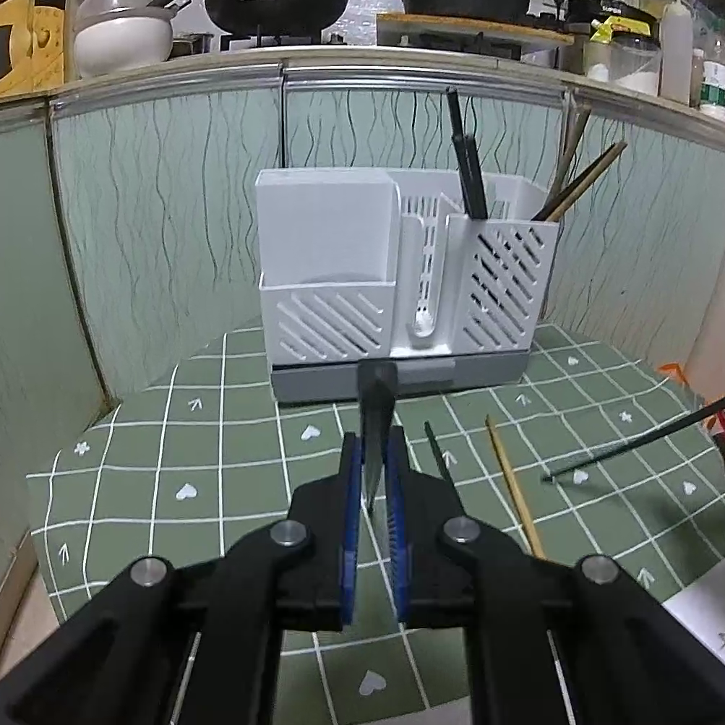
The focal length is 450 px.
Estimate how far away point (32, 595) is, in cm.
53.7
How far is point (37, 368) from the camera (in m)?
0.654
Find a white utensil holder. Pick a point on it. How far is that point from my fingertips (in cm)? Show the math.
Where the fingertips would meet: at (367, 455), depth ≈ 13.1 cm
White utensil holder: at (431, 280), depth ≈ 34.7 cm
Ahead = object depth − fingertip depth = 34.7 − 13.1 = 21.6 cm
Right of the fingertips ≈ 5.0 cm
Down from the fingertips ≈ -8.2 cm
Total distance = √(ahead² + right² + down²) = √(21.6² + 5.0² + (-8.2)²) = 23.6 cm
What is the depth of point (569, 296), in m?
0.754
